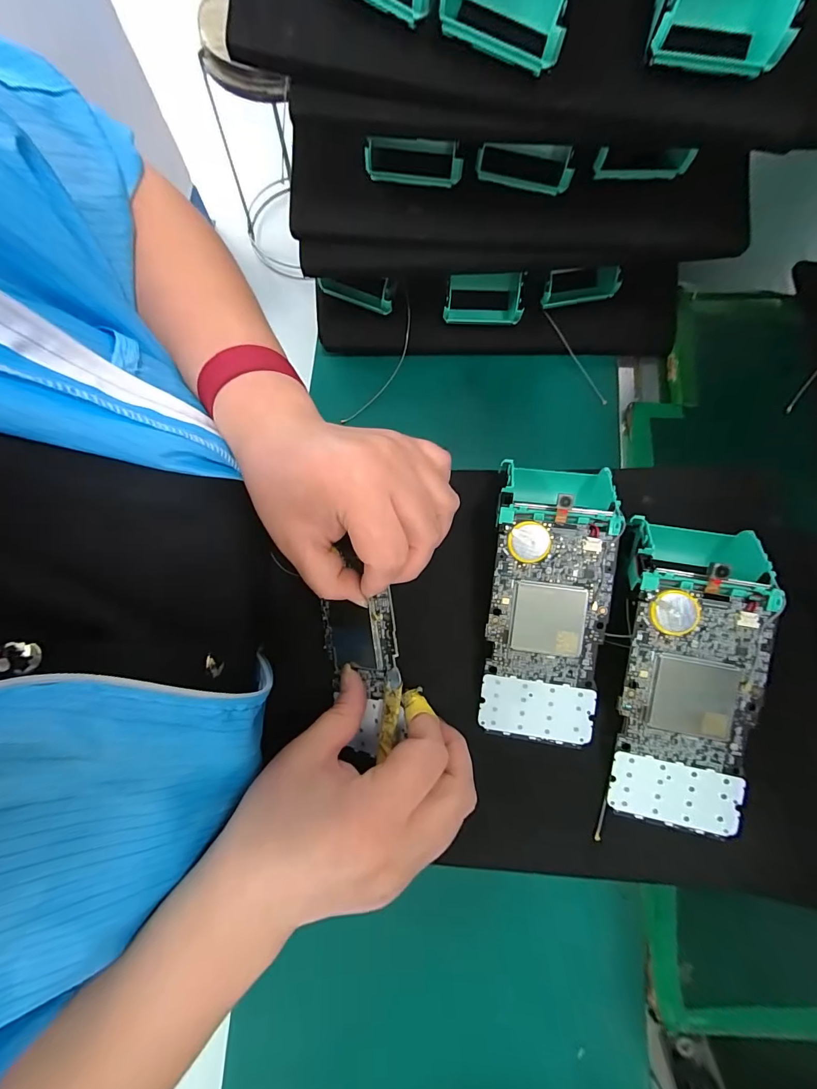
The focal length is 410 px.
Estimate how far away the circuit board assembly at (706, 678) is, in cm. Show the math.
Endpoints: (710, 532), (684, 831)
Actual size ≈ 17.0 cm
Size in pixels = √((710 − 684)² + (831 − 532)²) = 300 px
Distance from the camera = focal length × actual size / size in pixels = 410 × 17.0 / 300 = 23.2 cm
